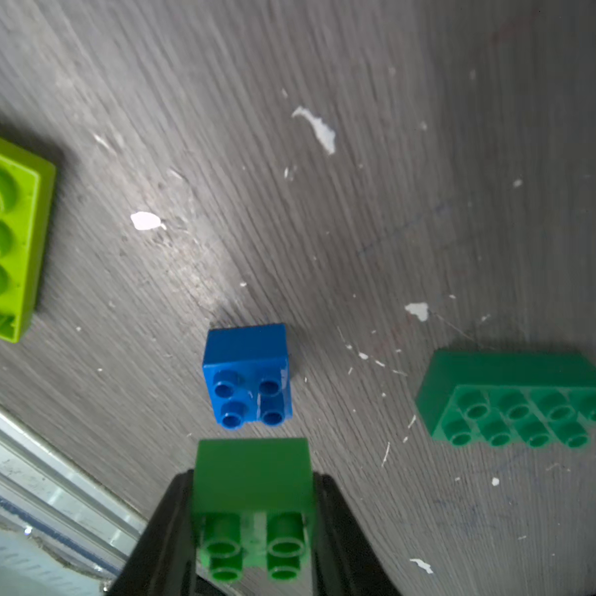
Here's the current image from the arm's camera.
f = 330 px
what is distance of the blue brick near (245, 365) to the camera
(a) 12.2cm
(b) 6.6cm
Answer: a
Any idea how wide the blue brick near (245, 365) is?
(a) 5.0cm
(b) 2.0cm
(c) 3.1cm
(d) 1.2cm
Answer: c
What's the camera depth reading for the small green brick near (493, 398)?
(a) 34.9cm
(b) 13.1cm
(c) 57.0cm
(d) 21.3cm
Answer: b
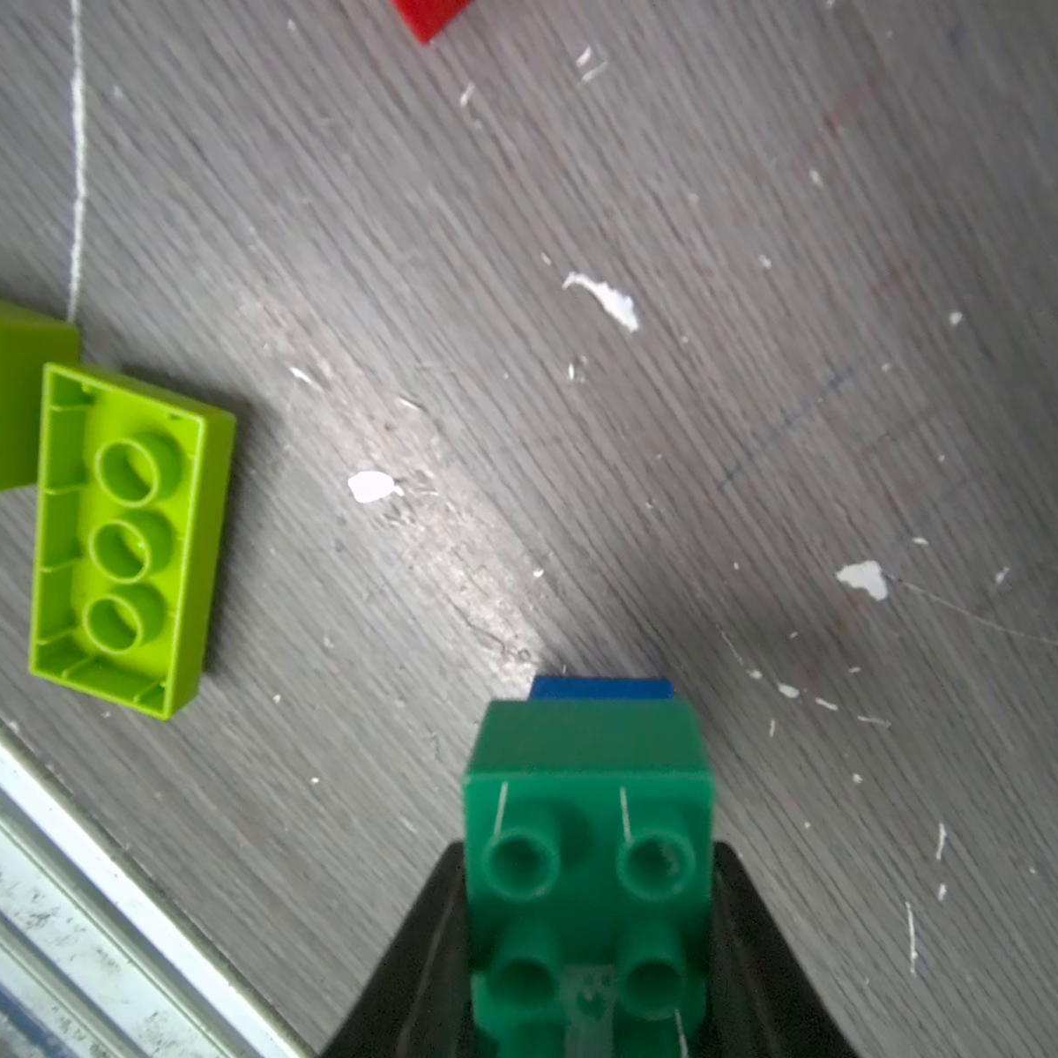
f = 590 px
what is distance of the small green brick near (134, 472) to the camera
(a) 12.2cm
(b) 8.3cm
(c) 17.8cm
(d) 26.0cm
Answer: a
